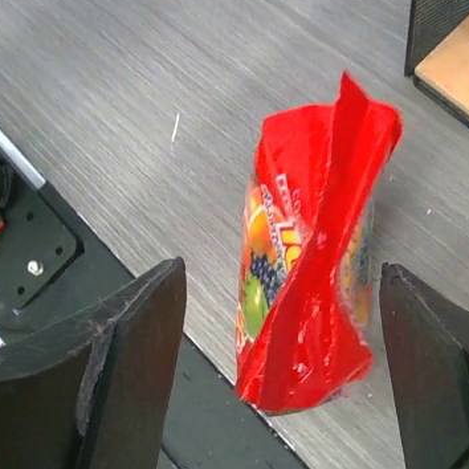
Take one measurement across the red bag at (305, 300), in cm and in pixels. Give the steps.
Real size ≈ 12.4 cm
Endpoints: (292, 409), (331, 105)
Size in pixels = √((331 - 292)² + (409 - 105)²) = 306 px
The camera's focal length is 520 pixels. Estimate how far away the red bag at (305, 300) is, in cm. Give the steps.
Distance from the camera = focal length × real size / size in pixels = 520 × 12.4 / 306 = 21.1 cm
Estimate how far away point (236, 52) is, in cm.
41.0
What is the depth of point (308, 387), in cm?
19.4
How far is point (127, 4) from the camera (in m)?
0.444
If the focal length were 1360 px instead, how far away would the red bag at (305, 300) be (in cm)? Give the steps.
Distance from the camera = focal length × real size / size in pixels = 1360 × 12.4 / 306 = 55.1 cm
